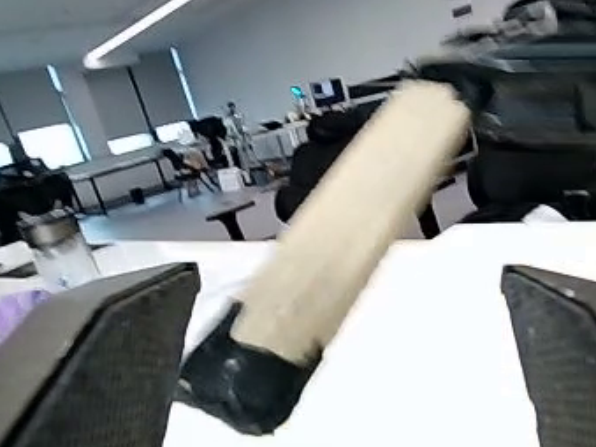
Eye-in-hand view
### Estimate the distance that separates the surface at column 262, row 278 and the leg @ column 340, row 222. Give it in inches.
0.9 inches or so.

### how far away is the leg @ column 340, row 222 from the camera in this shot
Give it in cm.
12.9 centimeters or so.

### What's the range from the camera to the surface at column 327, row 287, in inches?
Maybe 4.6 inches.

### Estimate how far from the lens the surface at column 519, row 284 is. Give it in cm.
Close to 8.7 centimeters.

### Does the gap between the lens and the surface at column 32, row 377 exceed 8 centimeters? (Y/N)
N.

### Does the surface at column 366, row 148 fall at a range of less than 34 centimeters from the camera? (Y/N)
Y.

